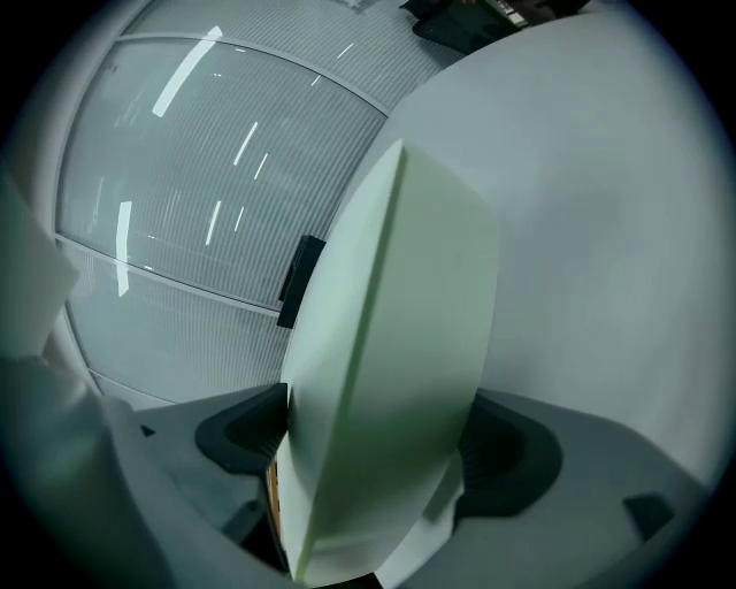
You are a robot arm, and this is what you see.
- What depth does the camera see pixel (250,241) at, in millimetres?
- 601 millimetres
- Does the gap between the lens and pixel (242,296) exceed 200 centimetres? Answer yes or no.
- no
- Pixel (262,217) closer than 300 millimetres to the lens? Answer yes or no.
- no
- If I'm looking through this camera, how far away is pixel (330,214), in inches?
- 26.6 inches
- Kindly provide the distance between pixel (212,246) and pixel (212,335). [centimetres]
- 45.6 centimetres
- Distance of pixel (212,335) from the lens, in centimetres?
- 69.3 centimetres
